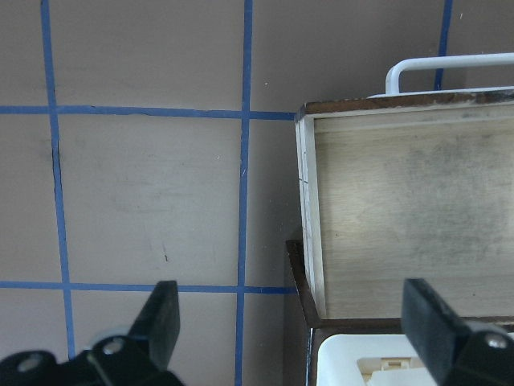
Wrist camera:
sideways and vertical correction to aim the gripper at the handle?
right: 18.5 centimeters, then up: 11.7 centimeters
how far is the handle in front of gripper along the direction its pointing
20.4 centimeters
